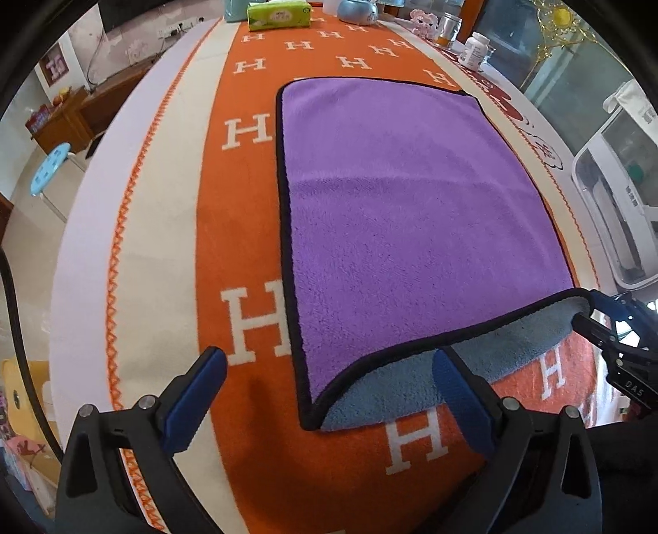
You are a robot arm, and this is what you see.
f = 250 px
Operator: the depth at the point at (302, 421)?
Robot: That's 4.5 inches.
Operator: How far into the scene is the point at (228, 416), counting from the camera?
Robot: 4.9 inches from the camera.
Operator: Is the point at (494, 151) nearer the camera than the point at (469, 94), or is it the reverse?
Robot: The closer one is the point at (494, 151).
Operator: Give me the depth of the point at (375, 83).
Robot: That's 9.4 inches.
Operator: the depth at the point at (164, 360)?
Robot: About 5.1 inches from the camera.
